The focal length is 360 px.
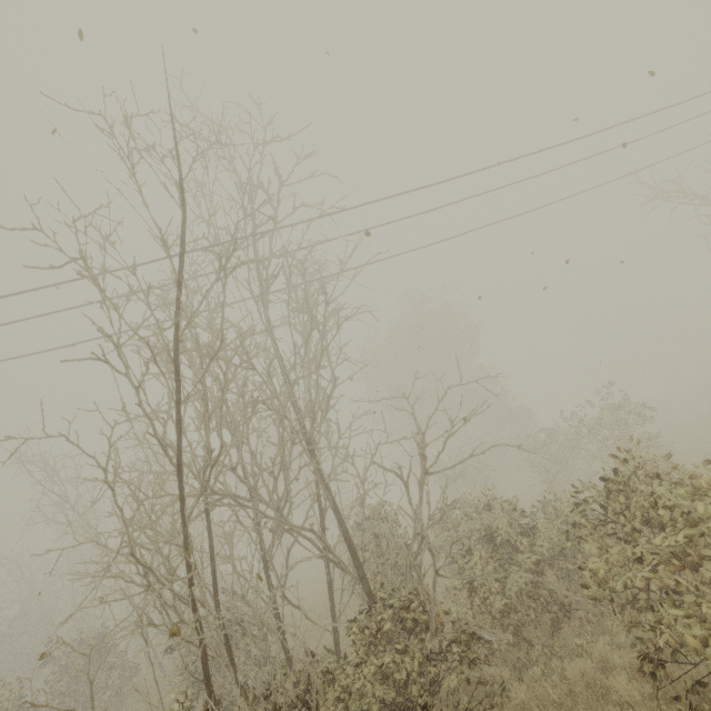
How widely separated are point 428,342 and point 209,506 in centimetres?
2590

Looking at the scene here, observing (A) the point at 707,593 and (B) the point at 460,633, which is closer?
(A) the point at 707,593

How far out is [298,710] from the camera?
5176mm

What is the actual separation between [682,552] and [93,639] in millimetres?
20080

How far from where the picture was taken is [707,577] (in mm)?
4062

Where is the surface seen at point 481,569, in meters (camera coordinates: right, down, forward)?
(2.87, 4.86, 8.08)

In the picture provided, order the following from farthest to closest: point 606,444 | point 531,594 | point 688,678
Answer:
point 606,444 → point 531,594 → point 688,678

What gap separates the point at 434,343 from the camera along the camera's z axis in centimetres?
3052

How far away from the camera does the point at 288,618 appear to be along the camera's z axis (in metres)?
14.7

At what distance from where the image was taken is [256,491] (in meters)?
6.75

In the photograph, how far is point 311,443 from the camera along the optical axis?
25.1 feet

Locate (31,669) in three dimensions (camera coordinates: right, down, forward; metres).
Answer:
(-18.60, 18.03, 20.42)

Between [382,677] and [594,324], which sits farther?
[594,324]

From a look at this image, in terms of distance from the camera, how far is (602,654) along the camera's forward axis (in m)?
6.05

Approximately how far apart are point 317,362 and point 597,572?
6460 millimetres

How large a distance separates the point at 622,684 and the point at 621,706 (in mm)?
671

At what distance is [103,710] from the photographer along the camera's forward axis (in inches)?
147

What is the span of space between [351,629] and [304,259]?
8.26 meters

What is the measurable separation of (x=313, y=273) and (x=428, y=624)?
410 inches

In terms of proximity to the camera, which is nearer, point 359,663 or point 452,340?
point 359,663

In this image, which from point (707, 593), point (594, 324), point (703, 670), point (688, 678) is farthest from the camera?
point (594, 324)
